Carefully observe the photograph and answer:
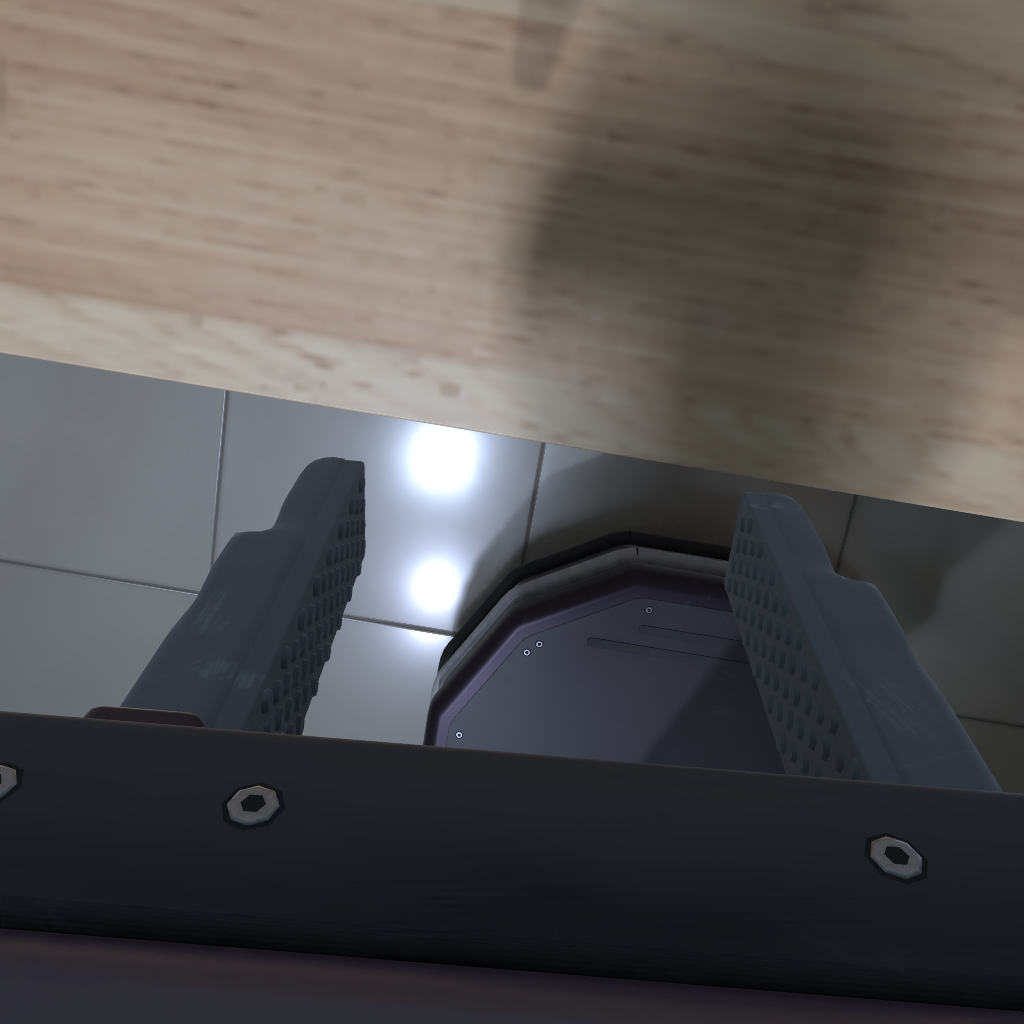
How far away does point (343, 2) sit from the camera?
281 mm

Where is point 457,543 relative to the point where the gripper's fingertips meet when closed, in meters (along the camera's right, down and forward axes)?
(-0.078, 0.039, 0.987)

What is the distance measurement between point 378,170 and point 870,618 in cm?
23.2

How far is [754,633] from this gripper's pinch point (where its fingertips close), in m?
0.042

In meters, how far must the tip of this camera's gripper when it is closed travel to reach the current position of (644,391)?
0.155

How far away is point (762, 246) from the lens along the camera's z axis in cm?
29.5

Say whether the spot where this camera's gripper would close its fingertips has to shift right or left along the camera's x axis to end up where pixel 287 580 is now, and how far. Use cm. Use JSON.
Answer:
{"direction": "left", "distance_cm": 3.8}

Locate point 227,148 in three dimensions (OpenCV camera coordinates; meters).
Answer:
(-0.094, -0.120, 0.292)

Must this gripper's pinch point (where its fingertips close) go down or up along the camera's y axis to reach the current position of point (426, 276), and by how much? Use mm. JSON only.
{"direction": "up", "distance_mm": 82}

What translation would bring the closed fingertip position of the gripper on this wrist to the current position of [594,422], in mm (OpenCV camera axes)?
(22, -33, 146)

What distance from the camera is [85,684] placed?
120.7 cm

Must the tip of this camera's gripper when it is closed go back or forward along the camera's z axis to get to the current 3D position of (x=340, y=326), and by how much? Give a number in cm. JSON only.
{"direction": "forward", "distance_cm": 14.0}

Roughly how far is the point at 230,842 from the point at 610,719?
2.894 ft

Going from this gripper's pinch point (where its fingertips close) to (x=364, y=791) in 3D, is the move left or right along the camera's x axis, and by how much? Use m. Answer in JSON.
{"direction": "left", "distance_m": 0.019}

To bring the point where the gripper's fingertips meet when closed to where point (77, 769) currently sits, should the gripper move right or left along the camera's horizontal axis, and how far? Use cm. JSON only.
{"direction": "left", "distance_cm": 4.2}

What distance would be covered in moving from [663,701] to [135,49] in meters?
0.767

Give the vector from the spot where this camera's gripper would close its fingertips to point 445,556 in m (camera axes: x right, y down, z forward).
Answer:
(-0.094, 0.056, 0.991)

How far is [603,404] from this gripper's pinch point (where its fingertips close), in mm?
152

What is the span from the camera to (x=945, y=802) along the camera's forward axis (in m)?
0.075

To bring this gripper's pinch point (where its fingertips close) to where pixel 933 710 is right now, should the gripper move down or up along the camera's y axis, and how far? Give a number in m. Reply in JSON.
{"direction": "down", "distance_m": 0.022}
